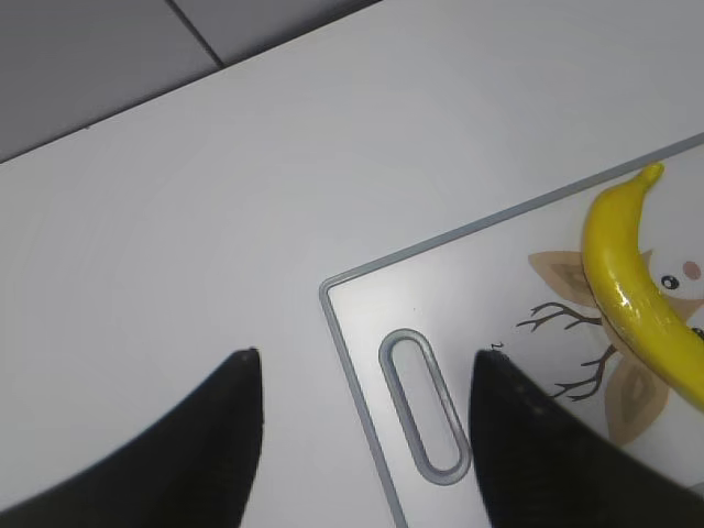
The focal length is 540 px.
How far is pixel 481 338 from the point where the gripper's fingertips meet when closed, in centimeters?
28.6

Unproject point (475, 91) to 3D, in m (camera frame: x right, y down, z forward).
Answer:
(0.097, -0.121, 0.427)

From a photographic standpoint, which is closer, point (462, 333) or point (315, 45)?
point (462, 333)

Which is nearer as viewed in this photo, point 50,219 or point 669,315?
point 669,315

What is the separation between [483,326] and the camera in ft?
1.283

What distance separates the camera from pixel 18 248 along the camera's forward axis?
46.1cm

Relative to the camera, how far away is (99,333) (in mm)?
438

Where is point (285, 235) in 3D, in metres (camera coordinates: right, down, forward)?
(-0.053, -0.007, 0.429)

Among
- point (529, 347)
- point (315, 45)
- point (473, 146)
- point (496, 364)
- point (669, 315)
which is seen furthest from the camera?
point (315, 45)

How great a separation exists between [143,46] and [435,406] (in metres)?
0.343

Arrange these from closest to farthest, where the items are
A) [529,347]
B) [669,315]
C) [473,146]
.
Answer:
[669,315], [529,347], [473,146]

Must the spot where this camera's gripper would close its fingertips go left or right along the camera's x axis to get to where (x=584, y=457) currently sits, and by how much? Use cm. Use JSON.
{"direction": "right", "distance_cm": 3.0}

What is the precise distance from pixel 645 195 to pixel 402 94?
0.195 meters

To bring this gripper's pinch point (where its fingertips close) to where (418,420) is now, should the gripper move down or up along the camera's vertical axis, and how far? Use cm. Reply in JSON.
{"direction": "down", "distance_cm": 9.0}

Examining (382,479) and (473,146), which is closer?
(382,479)

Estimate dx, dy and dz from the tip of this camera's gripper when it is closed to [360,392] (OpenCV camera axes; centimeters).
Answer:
(0.3, 7.2, 27.7)

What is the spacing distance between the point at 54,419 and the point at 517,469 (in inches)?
17.40

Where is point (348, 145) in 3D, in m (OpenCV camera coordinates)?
(-0.003, -0.080, 0.434)

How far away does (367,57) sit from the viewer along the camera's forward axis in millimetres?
445

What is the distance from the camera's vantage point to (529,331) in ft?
1.266

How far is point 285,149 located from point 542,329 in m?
0.241

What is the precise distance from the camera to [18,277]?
0.457 metres

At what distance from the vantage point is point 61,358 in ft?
1.440

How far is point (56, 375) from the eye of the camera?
17.20 inches

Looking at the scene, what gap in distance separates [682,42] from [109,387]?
1.680 ft

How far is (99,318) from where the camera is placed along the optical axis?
0.440m
